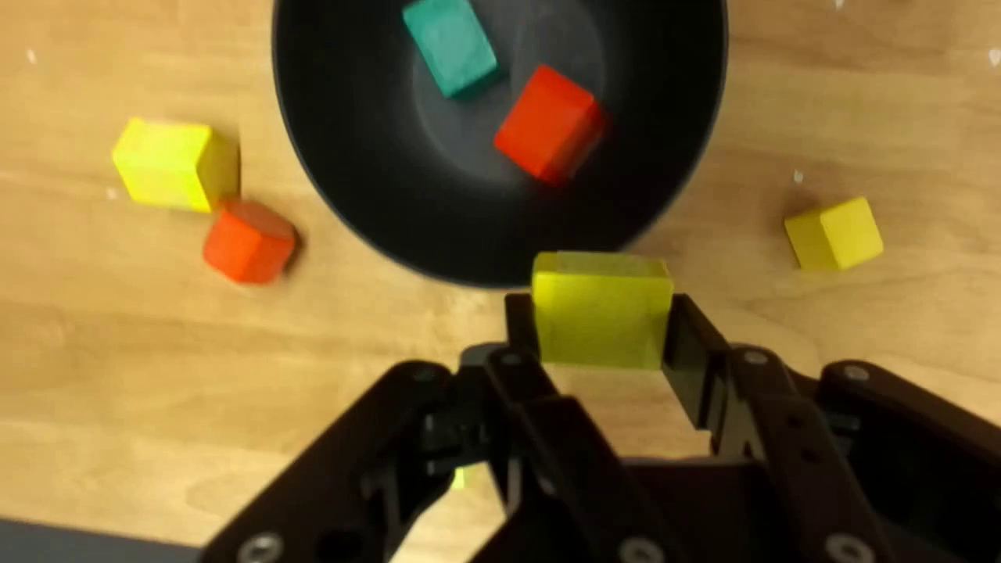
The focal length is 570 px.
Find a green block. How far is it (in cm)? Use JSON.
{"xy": [452, 46], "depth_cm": 23.5}
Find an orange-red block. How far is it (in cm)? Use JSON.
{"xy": [245, 243], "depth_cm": 27.2}
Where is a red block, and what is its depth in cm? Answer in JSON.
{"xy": [550, 126], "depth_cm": 23.9}
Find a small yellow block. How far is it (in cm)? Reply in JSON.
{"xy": [849, 232], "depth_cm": 25.7}
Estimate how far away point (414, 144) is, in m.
0.278
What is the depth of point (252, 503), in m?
0.084
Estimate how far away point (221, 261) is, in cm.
27.6
